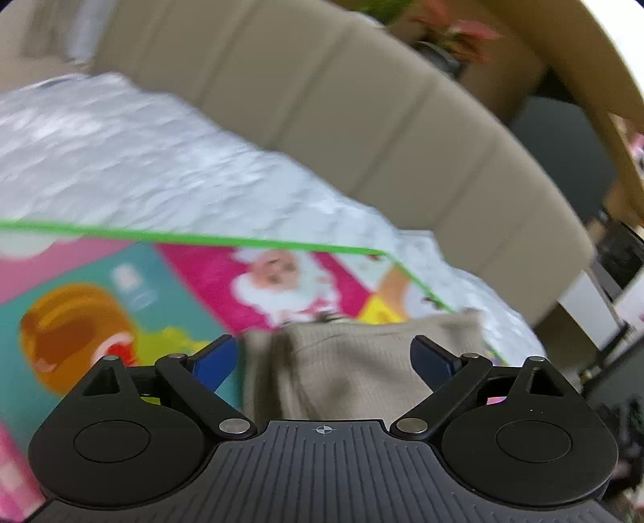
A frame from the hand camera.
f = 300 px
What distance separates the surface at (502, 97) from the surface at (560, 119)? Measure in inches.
10
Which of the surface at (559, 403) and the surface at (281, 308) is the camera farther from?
surface at (281, 308)
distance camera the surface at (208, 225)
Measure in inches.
12
